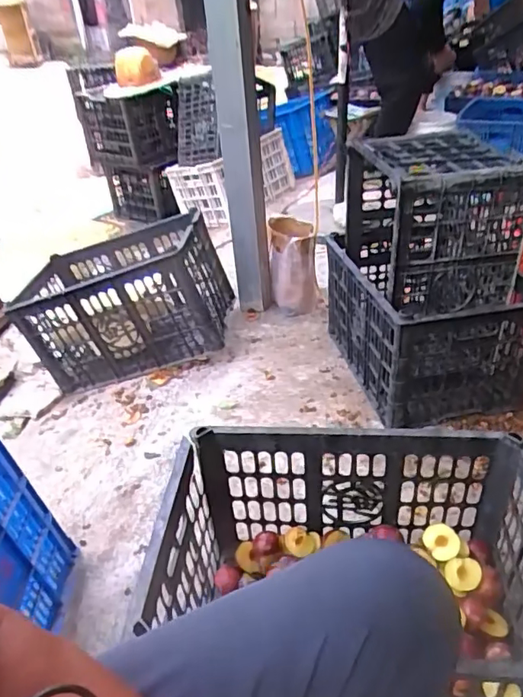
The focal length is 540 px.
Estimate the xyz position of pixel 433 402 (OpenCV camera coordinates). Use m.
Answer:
(0.396, 0.127, 1.213)

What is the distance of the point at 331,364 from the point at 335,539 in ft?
2.032

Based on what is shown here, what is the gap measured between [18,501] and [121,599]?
238 millimetres

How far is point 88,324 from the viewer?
4.619ft

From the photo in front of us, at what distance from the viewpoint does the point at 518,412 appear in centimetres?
118.5

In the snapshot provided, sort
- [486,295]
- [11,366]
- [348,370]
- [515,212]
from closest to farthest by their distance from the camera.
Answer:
[515,212], [486,295], [348,370], [11,366]

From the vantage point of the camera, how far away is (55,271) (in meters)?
1.578

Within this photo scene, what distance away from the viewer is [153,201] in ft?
9.038

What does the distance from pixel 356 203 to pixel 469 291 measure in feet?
1.184

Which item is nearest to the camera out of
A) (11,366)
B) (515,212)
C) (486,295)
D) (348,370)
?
(515,212)

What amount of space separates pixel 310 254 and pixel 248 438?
2.764ft

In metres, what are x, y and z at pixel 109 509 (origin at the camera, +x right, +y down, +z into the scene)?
(-0.294, 0.315, 1.046)

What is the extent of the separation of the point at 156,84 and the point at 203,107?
0.281 metres

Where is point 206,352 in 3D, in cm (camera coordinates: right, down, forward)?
(-14.3, 1.5, 144.4)

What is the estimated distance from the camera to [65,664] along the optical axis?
35.4 cm

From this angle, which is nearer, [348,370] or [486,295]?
[486,295]

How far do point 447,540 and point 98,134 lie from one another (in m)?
2.512

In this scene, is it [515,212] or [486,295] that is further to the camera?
[486,295]

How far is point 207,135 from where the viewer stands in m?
2.414

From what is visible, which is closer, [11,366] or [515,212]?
[515,212]

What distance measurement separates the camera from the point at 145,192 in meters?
2.691

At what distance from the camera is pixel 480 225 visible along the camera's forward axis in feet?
3.573

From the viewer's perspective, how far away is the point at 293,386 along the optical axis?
1334mm
